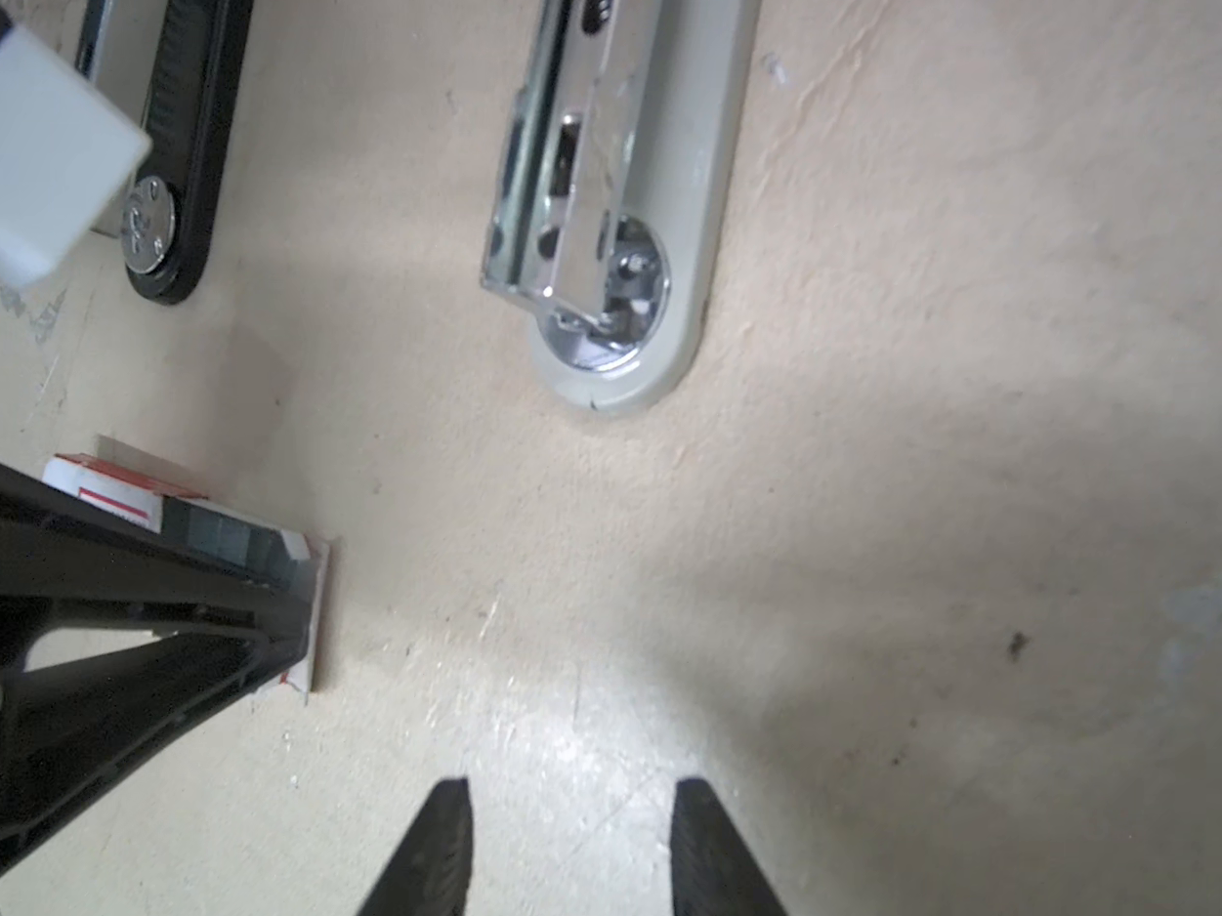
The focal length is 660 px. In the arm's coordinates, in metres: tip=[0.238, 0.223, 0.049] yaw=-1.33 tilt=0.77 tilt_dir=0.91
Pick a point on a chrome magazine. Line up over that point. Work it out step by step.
Chrome magazine: at (618, 127)
Where the gripper would land: (660, 752)
Offset right in the picture ≈ 0.006 m, ignoring height (the point only appears left of the landing spot because of the viewpoint)
Offset up in the picture ≈ 0.101 m
Picture right, in the arm's axes = (cos(yaw), sin(yaw)) = (cos(-1.33), sin(-1.33)) = (0.238, -0.971)
Picture up, in the arm's axes = (-sin(yaw), cos(yaw)) = (0.971, 0.238)
Move = offset right · picture right + offset up · picture up = 0.006 · (0.238, -0.971) + 0.101 · (0.971, 0.238) = (0.099, 0.018) m
Goal = tip + move = (0.238, 0.223) + (0.099, 0.018) = (0.337, 0.241) m
Distance to move = √(0.099² + 0.018²) = 0.101 m
Lined up before moving (within 0.02 m)? 0.101 ≥ 0.02, so no
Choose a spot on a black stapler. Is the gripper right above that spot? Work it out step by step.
Black stapler: at (172, 75)
Where the gripper would land: (660, 752)
Offset right in the picture ≈ -0.146 m
Offset up in the picture ≈ 0.167 m
Picture right, in the arm's axes = (cos(yaw), sin(yaw)) = (cos(-1.33), sin(-1.33)) = (0.238, -0.971)
Picture up, in the arm's axes = (-sin(yaw), cos(yaw)) = (0.971, 0.238)
Move = offset right · picture right + offset up · picture up = -0.146 · (0.238, -0.971) + 0.167 · (0.971, 0.238) = (0.127, 0.182) m
Goal = tip + move = (0.238, 0.223) + (0.127, 0.182) = (0.365, 0.405) m
Distance to move = √(0.127² + 0.182²) = 0.222 m
Lined up (within 0.02 m)? 0.222 ≥ 0.02, so no
